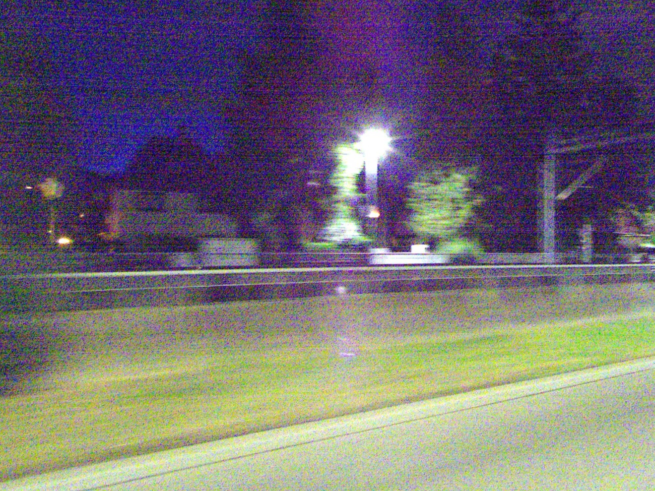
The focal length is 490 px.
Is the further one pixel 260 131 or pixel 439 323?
pixel 260 131

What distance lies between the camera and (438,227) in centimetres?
2603

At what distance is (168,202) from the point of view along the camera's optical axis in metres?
35.4

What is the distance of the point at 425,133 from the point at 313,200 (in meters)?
8.66

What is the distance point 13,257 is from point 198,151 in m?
36.3

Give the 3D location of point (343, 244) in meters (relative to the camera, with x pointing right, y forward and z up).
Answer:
(0.84, 24.37, 0.06)

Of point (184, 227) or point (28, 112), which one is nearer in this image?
point (28, 112)

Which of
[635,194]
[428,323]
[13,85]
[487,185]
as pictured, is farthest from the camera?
[635,194]

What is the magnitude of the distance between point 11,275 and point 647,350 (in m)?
7.14

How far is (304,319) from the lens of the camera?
5.71m

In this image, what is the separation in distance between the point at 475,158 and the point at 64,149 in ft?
64.9

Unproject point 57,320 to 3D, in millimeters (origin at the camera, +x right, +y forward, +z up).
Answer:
(-2398, 4543, -640)

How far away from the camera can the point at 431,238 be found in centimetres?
2882

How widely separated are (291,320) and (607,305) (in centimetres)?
605

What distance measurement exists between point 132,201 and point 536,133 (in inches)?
1116

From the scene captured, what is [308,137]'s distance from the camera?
66.6 ft

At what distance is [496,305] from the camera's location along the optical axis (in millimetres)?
7113

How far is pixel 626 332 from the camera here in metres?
6.91

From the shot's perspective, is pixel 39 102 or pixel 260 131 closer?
pixel 39 102

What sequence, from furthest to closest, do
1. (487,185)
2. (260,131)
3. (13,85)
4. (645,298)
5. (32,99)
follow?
(487,185) > (260,131) > (645,298) > (32,99) > (13,85)

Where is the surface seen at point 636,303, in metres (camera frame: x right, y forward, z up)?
(5.80, 8.81, -1.05)

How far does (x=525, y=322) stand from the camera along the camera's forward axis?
7412mm

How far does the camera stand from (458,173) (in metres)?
25.7
